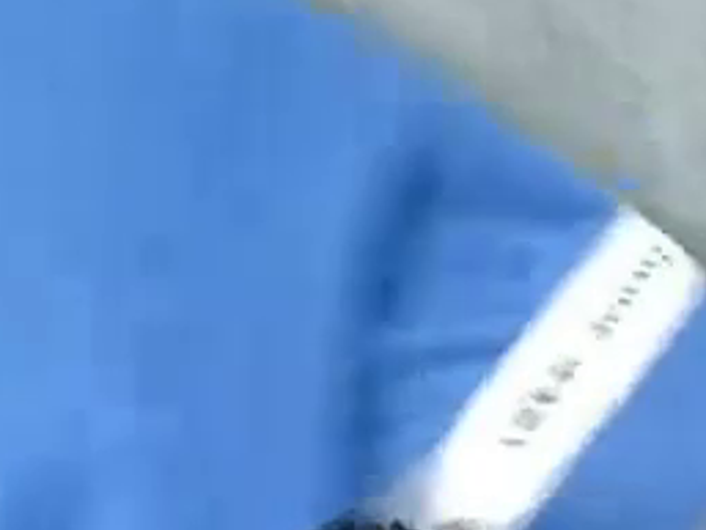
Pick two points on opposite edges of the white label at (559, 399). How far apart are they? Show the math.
True size ≈ 1.5 cm
Endpoints: (502, 355), (598, 429)
Apparent size = sqrt((598 - 502)^2 + (429 - 355)^2) = 121 px
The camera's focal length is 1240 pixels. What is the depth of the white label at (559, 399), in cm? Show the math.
Distance from the camera = focal length * true size / apparent size = 1240 * 1.5 / 121 = 15.4 cm
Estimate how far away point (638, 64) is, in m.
0.15
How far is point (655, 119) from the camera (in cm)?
15.1
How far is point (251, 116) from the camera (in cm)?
14.0
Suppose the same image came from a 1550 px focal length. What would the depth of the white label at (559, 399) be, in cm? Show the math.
Distance from the camera = focal length * true size / apparent size = 1550 * 1.5 / 121 = 19.2 cm
